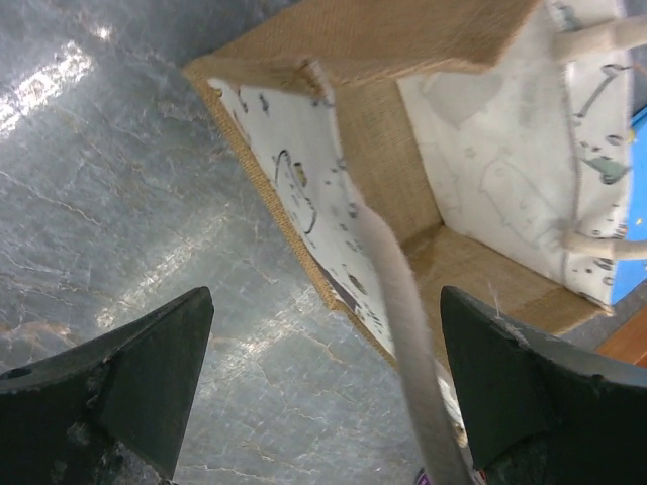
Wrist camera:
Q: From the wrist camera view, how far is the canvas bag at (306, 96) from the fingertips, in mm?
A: around 71 millimetres
